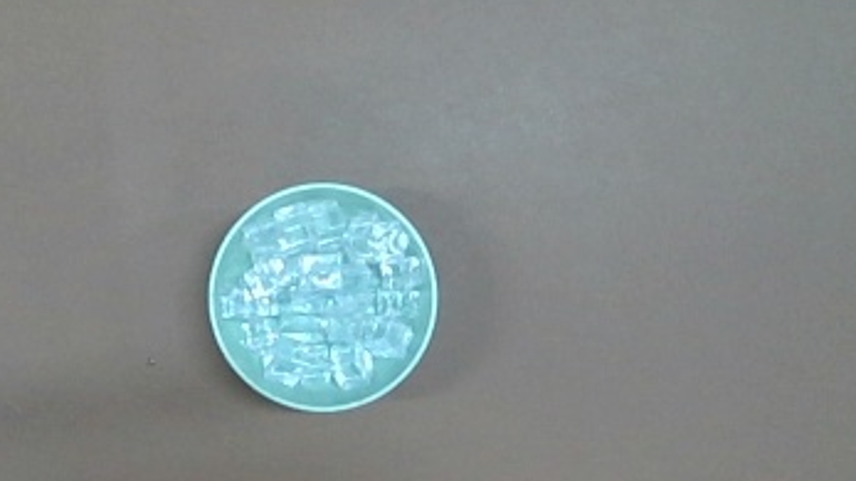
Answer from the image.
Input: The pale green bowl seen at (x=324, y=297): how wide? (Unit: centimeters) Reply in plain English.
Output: The pale green bowl seen at (x=324, y=297) has a width of 13.6 cm.
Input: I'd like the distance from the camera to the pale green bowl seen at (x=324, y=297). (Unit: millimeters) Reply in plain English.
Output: The pale green bowl seen at (x=324, y=297) sits 577 mm from the camera.
